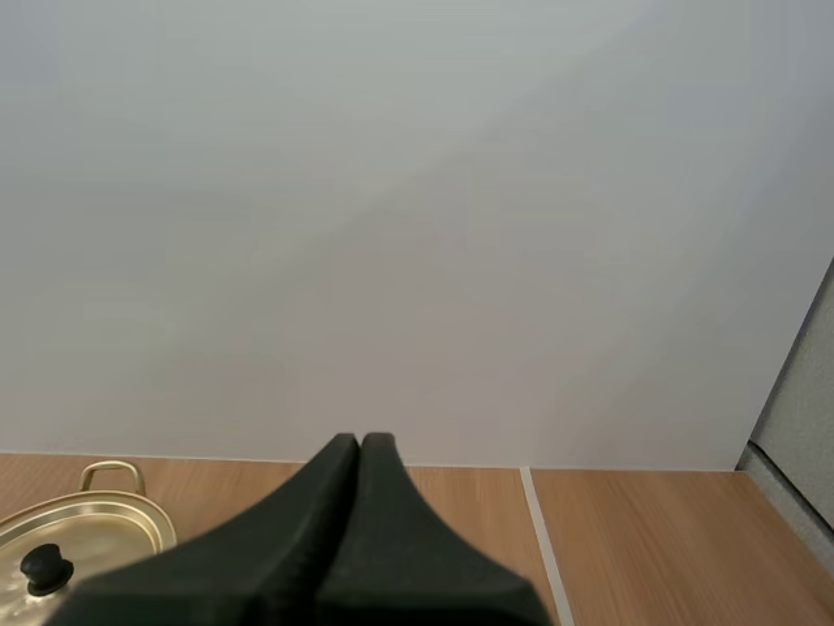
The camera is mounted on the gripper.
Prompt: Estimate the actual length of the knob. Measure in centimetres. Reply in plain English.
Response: Somewhere around 3.4 centimeters.

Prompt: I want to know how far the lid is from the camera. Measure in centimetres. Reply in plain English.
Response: Estimated at 40.7 centimeters.

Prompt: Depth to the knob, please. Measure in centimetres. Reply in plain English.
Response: 35.2 centimeters or so.

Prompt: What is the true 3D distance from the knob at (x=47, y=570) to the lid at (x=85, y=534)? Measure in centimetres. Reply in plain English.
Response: Best guess: 5.7 centimeters.

